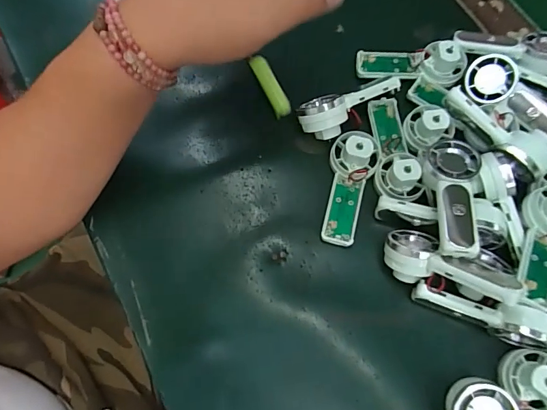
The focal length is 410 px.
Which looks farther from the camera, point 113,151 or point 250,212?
point 250,212

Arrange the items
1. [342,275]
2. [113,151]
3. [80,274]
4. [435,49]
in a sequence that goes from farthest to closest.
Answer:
[80,274] → [435,49] → [342,275] → [113,151]

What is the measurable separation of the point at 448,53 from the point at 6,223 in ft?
1.208

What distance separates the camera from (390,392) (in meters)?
0.289

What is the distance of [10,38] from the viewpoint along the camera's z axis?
1.236ft

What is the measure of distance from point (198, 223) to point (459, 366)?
220 millimetres

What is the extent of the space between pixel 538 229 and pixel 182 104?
29.6 centimetres

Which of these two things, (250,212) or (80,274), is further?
(80,274)

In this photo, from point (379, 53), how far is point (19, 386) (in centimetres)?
42.9

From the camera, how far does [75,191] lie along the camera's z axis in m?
0.294

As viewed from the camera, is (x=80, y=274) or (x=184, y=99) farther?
(x=80, y=274)

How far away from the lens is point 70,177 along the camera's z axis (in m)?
0.289

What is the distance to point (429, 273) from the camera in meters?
0.286

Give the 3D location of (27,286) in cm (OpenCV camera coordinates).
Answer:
(-26.9, 8.9, 45.2)

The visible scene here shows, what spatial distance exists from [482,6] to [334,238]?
28.0cm

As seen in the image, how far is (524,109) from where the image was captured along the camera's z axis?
0.336 m

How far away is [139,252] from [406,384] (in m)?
0.219

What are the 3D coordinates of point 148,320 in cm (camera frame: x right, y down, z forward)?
(-9.2, 8.5, 30.3)

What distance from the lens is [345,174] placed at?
0.331m

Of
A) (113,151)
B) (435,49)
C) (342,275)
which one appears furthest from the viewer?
(435,49)

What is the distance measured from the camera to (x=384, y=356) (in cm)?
29.7

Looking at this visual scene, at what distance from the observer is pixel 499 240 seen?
0.304m

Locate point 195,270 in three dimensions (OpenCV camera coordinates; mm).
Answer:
(-59, 50, 316)
